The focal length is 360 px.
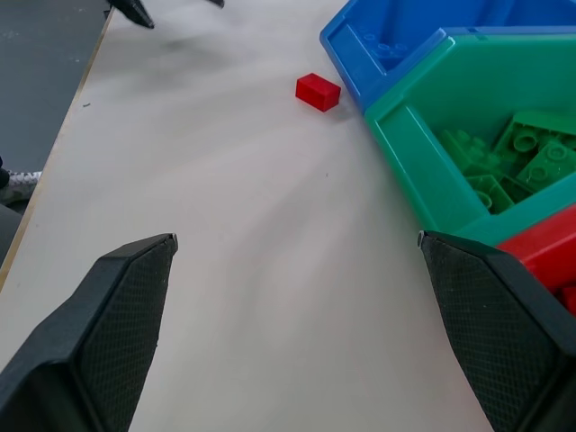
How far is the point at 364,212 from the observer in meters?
0.224

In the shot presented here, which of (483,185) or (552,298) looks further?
(483,185)

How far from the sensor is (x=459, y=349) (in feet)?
0.264

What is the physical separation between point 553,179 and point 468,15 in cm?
19.0

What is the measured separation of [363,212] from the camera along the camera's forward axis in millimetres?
224

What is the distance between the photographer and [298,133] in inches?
10.90

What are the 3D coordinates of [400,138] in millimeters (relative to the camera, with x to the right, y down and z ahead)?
(71, -46, 213)

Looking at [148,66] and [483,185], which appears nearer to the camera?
[483,185]

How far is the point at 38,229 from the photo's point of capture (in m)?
0.207

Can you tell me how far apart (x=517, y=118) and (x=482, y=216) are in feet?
0.402

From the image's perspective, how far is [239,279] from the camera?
0.192 metres

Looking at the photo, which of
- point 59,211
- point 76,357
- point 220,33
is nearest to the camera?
point 76,357

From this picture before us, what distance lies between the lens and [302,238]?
0.691 feet

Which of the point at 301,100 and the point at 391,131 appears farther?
the point at 301,100

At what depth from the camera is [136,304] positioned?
0.073 metres

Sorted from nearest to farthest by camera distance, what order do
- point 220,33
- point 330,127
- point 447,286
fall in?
point 447,286, point 330,127, point 220,33

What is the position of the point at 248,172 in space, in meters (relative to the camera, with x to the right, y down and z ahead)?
(-0.023, -0.029, 0.247)

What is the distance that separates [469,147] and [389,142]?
0.050 meters

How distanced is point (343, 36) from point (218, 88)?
116mm

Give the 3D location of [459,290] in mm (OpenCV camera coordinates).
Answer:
(41, 18, 82)

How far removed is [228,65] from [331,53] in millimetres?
104

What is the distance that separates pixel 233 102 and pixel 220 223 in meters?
0.133

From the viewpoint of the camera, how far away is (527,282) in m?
0.068
